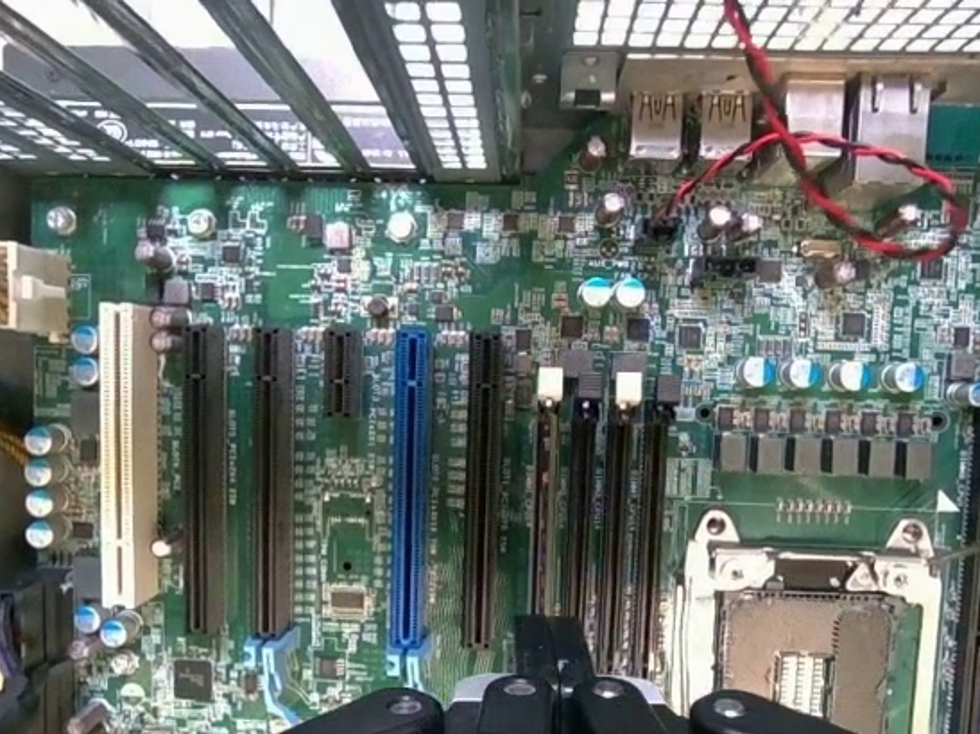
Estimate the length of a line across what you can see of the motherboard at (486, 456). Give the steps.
Actual size ≈ 27.1 cm
Endpoints: (32, 479), (971, 432)
Apparent size = √((971 − 32)² + (479 − 432)²) = 940 px
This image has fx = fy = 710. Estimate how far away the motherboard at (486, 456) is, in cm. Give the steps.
Depth = focal length × actual size ÷ apparent size = 710 × 27.1 ÷ 940 = 20.5 cm
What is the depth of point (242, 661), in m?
0.214
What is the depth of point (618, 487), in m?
0.202
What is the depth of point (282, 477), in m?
0.205
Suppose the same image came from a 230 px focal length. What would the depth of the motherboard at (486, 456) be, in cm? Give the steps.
Depth = focal length × actual size ÷ apparent size = 230 × 27.1 ÷ 940 = 6.6 cm
